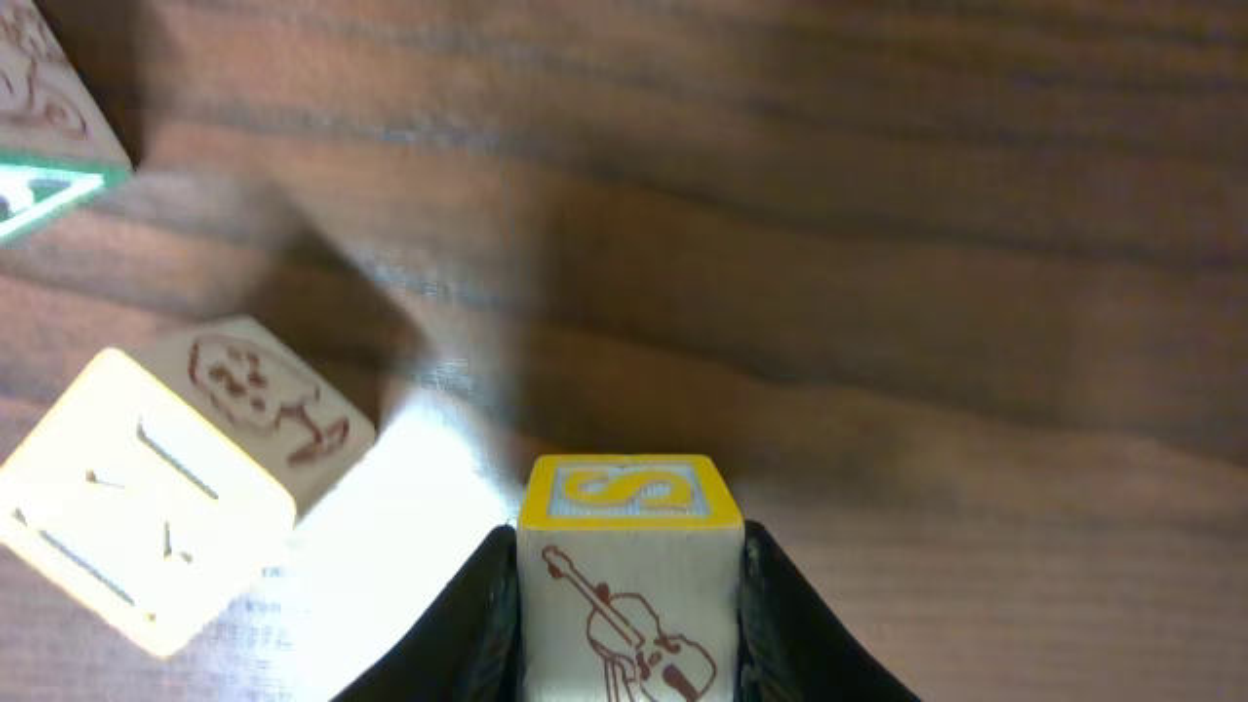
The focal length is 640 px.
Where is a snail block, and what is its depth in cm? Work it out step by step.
Pixel: (188, 449)
Endpoints: (72, 383), (275, 557)
Size in pixels = sqrt((275 - 72)^2 + (557 - 383)^2) = 267 px
Physical size ≈ 3.2 cm
Distance = focal length * physical size / size in pixels = 640 * 3.2 / 267 = 7.7 cm
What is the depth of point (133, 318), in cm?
10.3
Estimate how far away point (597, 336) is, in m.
0.107
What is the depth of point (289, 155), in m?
0.100
